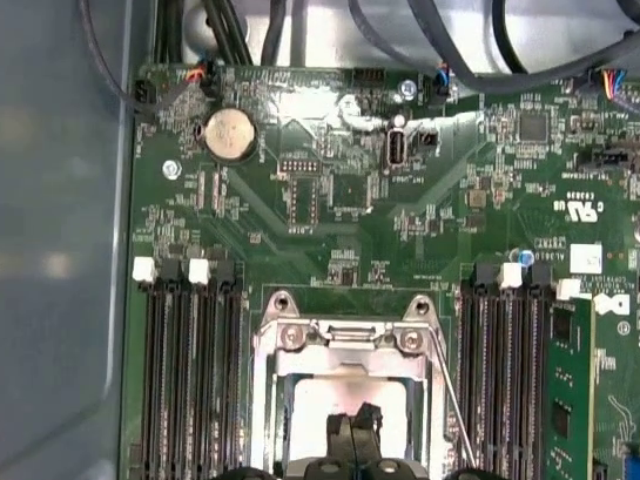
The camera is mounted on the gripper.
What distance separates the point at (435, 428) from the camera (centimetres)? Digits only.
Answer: 18.3
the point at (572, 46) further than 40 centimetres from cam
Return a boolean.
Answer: false
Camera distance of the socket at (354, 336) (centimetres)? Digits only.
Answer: 18.1
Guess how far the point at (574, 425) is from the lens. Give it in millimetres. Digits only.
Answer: 160
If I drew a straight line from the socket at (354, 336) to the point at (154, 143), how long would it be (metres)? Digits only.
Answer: 0.112
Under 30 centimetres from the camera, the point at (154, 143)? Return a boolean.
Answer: true
